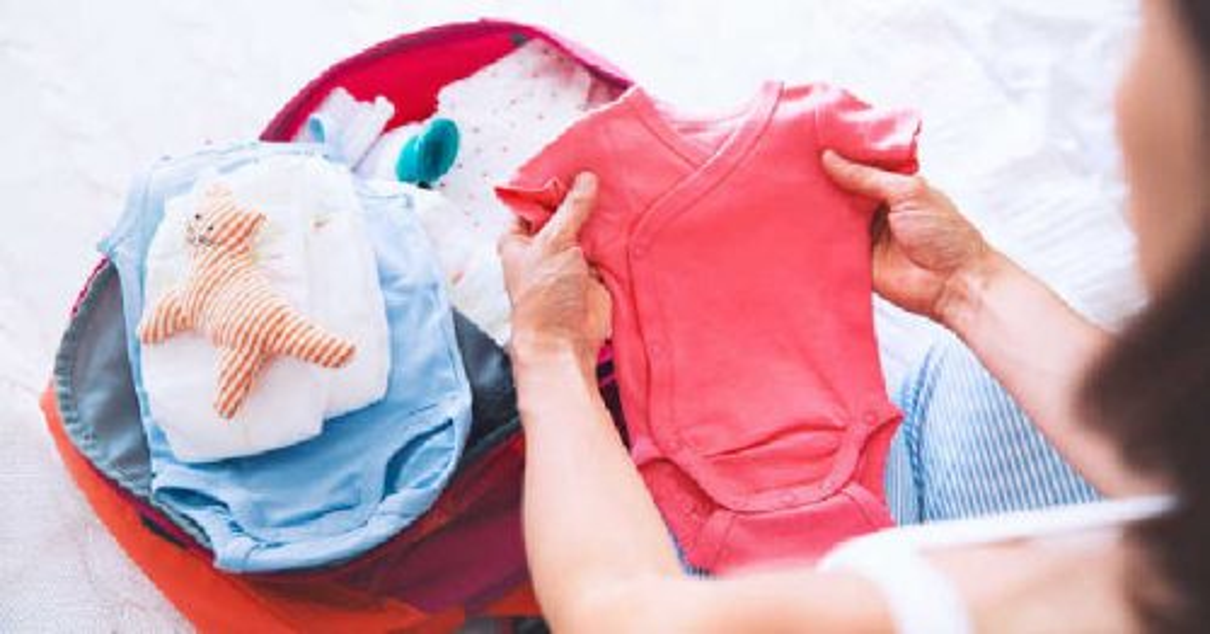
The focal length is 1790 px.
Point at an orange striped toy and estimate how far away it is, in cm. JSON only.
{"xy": [235, 303], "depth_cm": 132.9}
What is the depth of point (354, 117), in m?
1.550
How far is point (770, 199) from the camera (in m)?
1.413
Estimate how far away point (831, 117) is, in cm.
139.5
